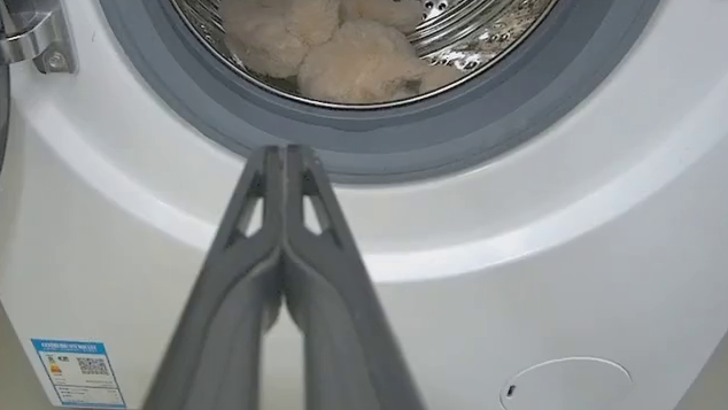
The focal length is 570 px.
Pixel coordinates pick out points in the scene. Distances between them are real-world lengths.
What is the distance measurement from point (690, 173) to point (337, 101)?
11.25 inches

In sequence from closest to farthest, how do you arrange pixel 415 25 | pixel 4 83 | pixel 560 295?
pixel 4 83 → pixel 560 295 → pixel 415 25

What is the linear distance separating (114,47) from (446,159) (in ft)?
0.78

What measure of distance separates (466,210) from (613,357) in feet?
0.68

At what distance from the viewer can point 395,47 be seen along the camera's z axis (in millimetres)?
546

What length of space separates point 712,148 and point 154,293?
41.8cm

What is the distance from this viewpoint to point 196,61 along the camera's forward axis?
40.2cm

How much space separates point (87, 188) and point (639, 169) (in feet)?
1.27

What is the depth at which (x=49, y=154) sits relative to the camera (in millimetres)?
366

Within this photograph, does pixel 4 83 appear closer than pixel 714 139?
Yes

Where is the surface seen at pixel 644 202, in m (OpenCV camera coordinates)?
(0.190, -0.003, 0.412)

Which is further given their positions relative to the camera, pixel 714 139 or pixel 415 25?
pixel 415 25

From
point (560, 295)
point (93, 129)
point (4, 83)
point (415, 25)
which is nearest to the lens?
point (4, 83)

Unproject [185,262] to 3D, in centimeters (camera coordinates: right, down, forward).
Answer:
(-14.1, 4.6, 43.7)

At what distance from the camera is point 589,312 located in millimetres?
488

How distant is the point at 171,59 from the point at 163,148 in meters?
0.07

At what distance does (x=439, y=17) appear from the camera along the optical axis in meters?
0.60

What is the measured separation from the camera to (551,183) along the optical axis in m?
0.42

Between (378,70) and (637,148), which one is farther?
(378,70)

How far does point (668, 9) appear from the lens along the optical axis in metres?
0.34

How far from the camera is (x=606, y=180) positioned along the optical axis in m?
0.42

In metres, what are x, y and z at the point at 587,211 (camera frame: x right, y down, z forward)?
(0.157, 0.004, 0.428)

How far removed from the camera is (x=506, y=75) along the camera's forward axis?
417 millimetres
